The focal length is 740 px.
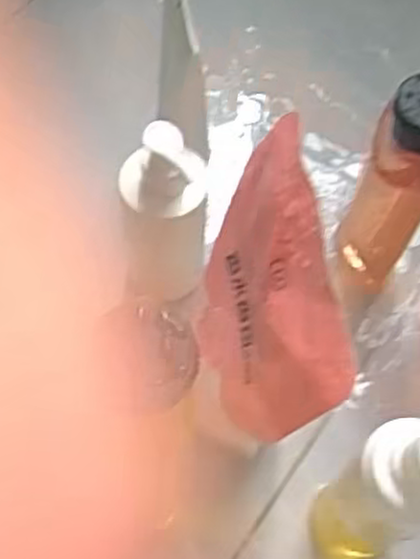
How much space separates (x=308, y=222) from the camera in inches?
12.43

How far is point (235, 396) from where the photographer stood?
356 millimetres

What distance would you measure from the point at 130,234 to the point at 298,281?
171 mm

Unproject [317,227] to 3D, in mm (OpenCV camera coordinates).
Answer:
(46, -22, 313)

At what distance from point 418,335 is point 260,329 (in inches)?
8.48

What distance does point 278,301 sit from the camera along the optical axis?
0.328m

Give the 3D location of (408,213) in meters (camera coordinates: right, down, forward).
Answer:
(0.120, -0.040, 0.446)

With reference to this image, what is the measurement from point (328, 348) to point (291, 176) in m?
0.080

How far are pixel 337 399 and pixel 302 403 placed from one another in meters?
0.017

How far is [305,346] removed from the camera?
0.988 ft

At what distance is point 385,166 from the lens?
42.1 centimetres

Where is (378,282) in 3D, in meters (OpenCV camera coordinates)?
(0.116, 0.002, 0.508)

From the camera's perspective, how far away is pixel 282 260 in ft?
1.073

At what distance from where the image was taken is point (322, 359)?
0.293 meters

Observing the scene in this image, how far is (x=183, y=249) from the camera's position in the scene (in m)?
0.459

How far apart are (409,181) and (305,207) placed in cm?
12.9

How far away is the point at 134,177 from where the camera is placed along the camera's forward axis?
41.3 centimetres
